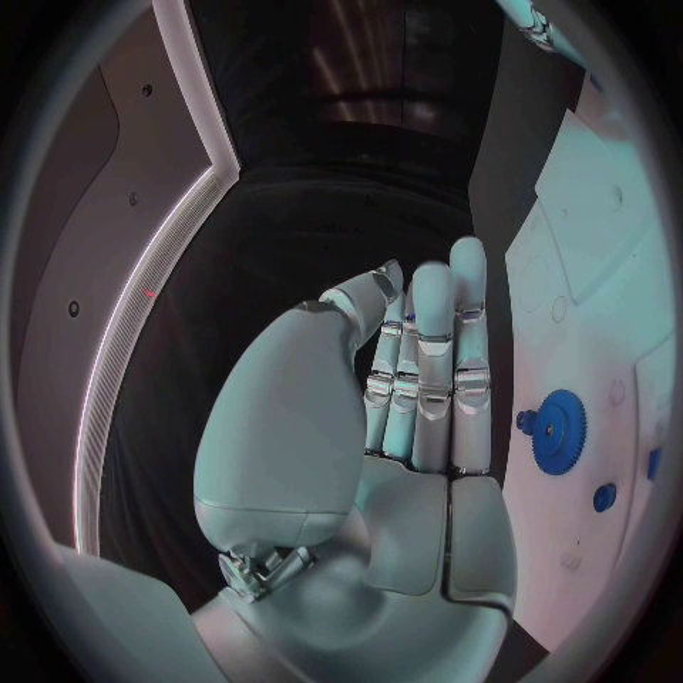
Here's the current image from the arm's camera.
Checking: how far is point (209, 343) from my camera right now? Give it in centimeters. 72.7 centimeters.
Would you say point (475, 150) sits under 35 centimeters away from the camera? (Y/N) N.
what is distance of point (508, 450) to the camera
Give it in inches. 7.3 inches.
